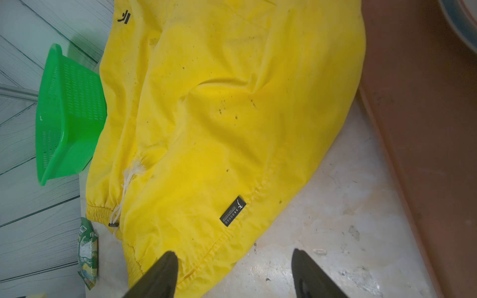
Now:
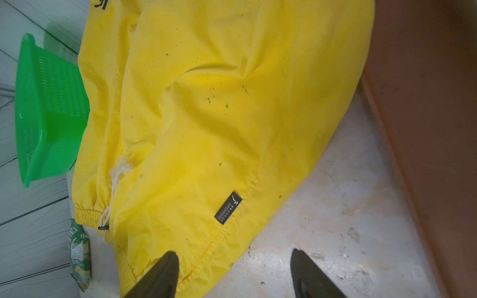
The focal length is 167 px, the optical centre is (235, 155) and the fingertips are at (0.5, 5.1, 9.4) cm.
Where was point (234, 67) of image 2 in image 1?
[244, 83]
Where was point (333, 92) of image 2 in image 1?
[331, 109]
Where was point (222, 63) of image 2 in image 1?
[233, 78]
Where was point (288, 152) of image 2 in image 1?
[289, 162]
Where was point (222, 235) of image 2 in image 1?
[226, 236]
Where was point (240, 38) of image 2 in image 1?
[251, 58]
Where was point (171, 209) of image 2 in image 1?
[179, 210]
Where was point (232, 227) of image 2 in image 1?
[235, 229]
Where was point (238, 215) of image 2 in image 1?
[242, 218]
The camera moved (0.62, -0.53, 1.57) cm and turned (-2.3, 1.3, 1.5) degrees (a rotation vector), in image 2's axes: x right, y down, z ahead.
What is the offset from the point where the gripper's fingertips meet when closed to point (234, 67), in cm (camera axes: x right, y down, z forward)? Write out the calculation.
Same point in image 1: (244, 83)
Lens distortion: small
Corrected for the turn = (244, 83) rotated by (2.3, -1.3, -1.5) degrees = (238, 75)
Shift in y = 75 - 67 = 8 px, too small to triangulate
Depth ~ 16.9 cm
Right of the camera ~ -0.1 cm
Down from the camera ~ -8.3 cm
Offset = (right, down, depth) - fingertips = (-0.1, -8.3, 16.9) - (0.5, 5.1, 9.4) = (-0.6, -13.4, 7.5) cm
Would the fingertips close on that exact spot? no
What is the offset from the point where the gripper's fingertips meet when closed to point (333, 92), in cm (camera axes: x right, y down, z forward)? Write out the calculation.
Same point in image 1: (331, 109)
Lens distortion: small
Corrected for the turn = (331, 109) rotated by (2.3, -1.3, -1.5) degrees = (326, 100)
Shift in y = 100 - 92 = 8 px, too small to triangulate
Depth ~ 12.1 cm
Right of the camera ~ 7.1 cm
Down from the camera ~ -4.3 cm
Offset = (right, down, depth) - fingertips = (7.1, -4.3, 12.1) - (0.5, 5.1, 9.4) = (6.6, -9.4, 2.7) cm
Would the fingertips close on that exact spot? no
